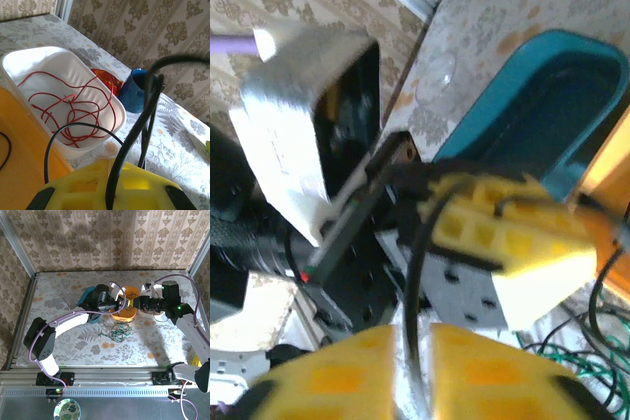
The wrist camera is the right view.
1. How far does the teal tray at (538, 105) sit to either side of the jaws (cm)?
right 16.6cm
2. To aim straight at the teal tray at (538, 105), how far up or down in the tool frame should the gripper travel (cm)?
up 0.9cm
3. If the hand keeps moving straight where it points, how far until the fingertips are level with the teal tray at (538, 105) (cm)?
roughly 37.6cm
